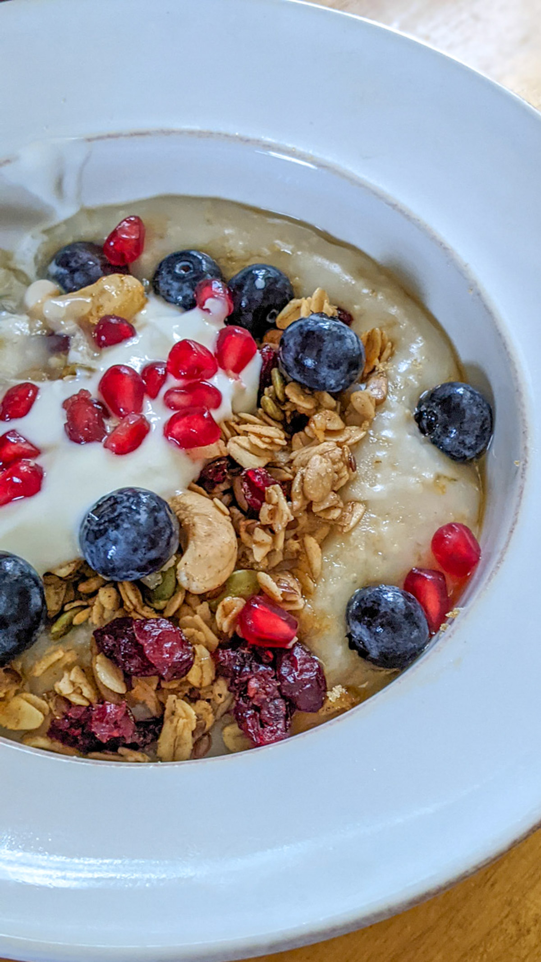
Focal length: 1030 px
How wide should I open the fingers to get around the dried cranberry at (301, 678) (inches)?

0.3in.

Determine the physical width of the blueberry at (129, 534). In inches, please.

0.6in.

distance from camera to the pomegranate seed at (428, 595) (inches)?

7.0in.

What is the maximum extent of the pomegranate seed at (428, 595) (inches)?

0.4in.

